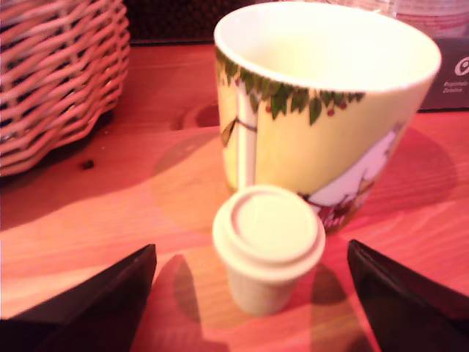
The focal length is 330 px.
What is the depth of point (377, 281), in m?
0.103
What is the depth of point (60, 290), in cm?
13.0
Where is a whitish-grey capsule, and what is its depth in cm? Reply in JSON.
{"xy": [267, 245], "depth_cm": 10.1}
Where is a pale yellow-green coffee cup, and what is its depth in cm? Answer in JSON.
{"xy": [323, 109], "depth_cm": 10.0}
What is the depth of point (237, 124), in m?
0.123
